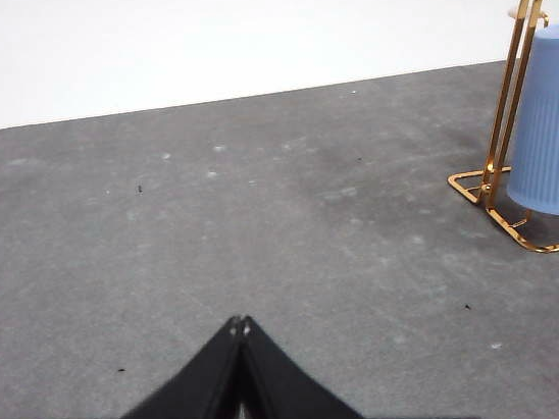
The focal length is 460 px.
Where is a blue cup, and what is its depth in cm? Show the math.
Pixel: (532, 187)
Edge pixels: (532, 43), (532, 209)
Apparent size = 209 - 43 = 166 px
Real size ~ 10.8 cm
Distance = focal length * real size / apparent size = 460 * 10.8 / 166 = 29.9 cm
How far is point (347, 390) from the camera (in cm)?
25.5
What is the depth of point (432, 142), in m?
0.518
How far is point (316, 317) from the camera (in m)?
0.305
